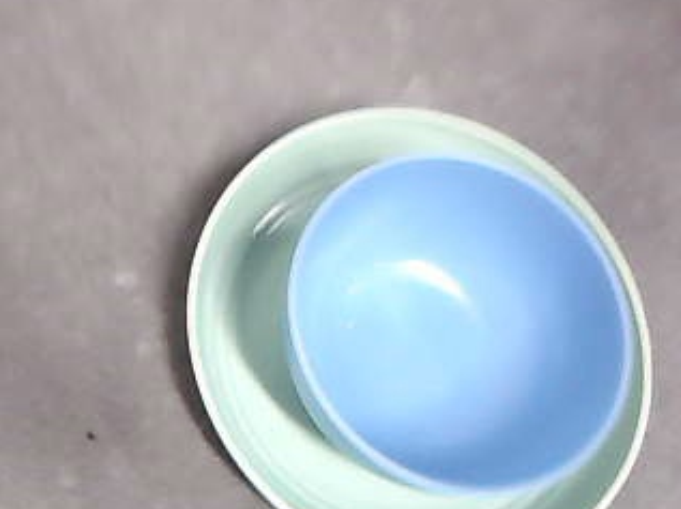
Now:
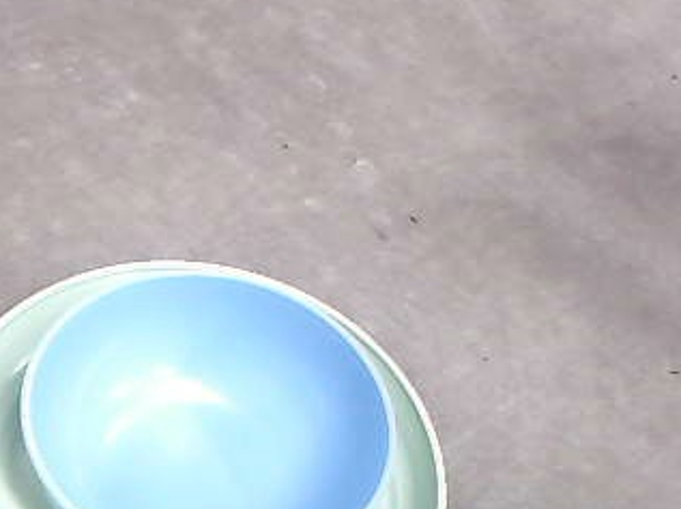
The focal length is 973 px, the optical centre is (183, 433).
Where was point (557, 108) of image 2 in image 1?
[645, 4]
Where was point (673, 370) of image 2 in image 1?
out of view
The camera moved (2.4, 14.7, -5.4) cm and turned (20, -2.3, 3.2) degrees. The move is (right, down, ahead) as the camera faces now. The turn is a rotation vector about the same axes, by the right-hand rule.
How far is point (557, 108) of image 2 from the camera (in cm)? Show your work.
Same point in image 1: (645, 4)
Lens distortion: small
Corrected for the turn = (645, 4) rotated by (-20, 2.3, -3.2) degrees = (637, 341)
Disparity in y = 341 − 108 = 233 px
Pixels from centre = 341 − 433 = -92 px
Depth = (focal length × move down − pixels from centre × move ahead) ÷ disparity = (973 × 14.7 − (-92) × (-5.4)) ÷ 233 = (14303.1 − 496.8) ÷ 233 = 13806.3 ÷ 233 = 59.3 cm
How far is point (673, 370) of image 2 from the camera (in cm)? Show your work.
Same point in image 1: out of view, so can't triangulate
Depth ≈ 47.6 cm
